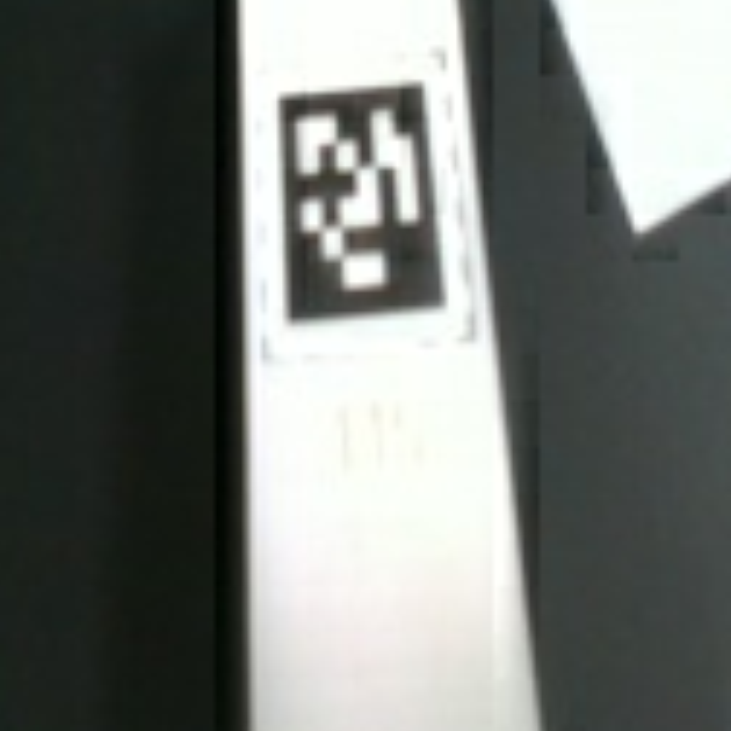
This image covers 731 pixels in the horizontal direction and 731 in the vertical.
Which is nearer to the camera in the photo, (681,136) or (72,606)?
(72,606)

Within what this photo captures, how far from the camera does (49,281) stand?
0.146m

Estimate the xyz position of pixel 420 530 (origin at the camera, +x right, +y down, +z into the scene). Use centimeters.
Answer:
(0.6, 1.1, 10.6)

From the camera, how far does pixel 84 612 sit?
13.2 centimetres

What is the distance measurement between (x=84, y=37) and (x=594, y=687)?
0.342 ft

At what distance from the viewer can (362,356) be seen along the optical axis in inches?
4.38

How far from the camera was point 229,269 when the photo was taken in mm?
149

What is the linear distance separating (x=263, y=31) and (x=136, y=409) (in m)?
0.041

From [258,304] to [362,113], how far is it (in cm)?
2.2

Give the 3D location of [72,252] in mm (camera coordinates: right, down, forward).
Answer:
(-48, -10, 148)

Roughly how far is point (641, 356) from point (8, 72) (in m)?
0.110

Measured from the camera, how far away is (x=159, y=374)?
143mm

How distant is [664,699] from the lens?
0.135 m

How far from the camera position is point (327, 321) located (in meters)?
0.112

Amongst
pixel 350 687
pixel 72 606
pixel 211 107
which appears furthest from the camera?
pixel 211 107

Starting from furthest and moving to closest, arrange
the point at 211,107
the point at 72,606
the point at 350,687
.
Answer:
the point at 211,107 > the point at 72,606 > the point at 350,687

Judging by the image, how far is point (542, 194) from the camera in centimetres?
15.7

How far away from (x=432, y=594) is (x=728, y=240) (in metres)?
0.080

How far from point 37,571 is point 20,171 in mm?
41

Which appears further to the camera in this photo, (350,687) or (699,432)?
(699,432)

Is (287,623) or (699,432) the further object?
(699,432)

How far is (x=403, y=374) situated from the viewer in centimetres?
11.1

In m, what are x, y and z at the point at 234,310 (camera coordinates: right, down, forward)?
(-0.021, -0.005, 0.147)
